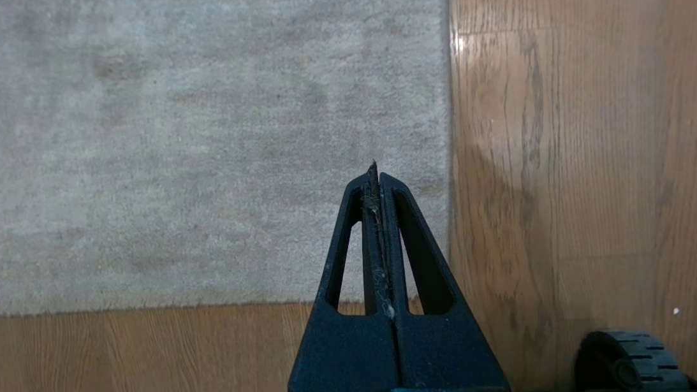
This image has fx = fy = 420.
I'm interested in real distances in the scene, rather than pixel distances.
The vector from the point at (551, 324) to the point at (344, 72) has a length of 44.6 centimetres.
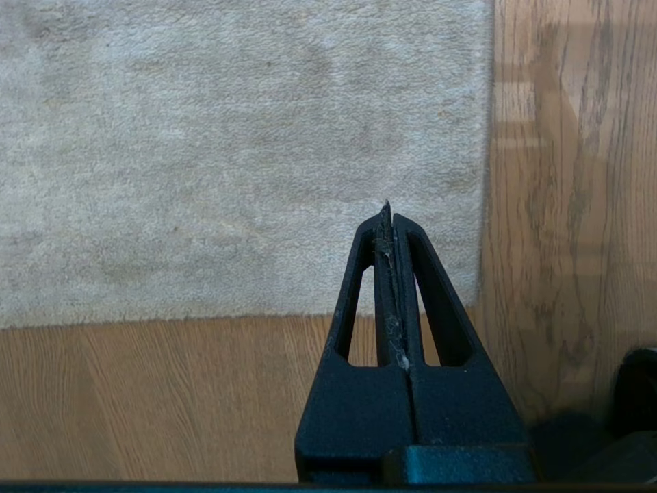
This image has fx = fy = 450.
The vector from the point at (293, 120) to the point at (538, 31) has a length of 25.9 centimetres.
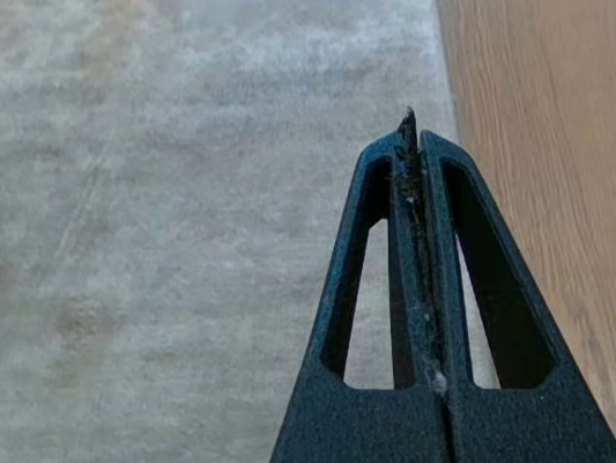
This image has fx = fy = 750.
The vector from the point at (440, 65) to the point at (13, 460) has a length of 69.3 centimetres.
